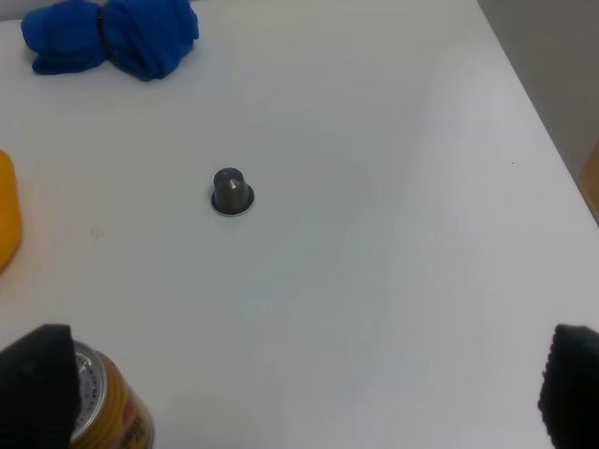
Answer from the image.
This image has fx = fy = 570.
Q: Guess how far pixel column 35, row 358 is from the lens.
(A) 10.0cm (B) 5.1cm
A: (A) 10.0cm
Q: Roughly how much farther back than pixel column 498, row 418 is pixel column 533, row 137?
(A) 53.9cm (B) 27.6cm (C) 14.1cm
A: (C) 14.1cm
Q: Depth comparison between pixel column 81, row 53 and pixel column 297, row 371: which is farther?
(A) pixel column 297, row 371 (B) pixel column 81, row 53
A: (B) pixel column 81, row 53
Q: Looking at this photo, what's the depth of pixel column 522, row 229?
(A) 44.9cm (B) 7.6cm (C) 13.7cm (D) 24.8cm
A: (A) 44.9cm
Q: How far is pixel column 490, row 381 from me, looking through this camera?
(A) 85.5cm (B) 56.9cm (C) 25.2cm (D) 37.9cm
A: (D) 37.9cm
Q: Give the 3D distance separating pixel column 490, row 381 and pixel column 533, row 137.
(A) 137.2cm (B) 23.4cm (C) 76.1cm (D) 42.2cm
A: (B) 23.4cm
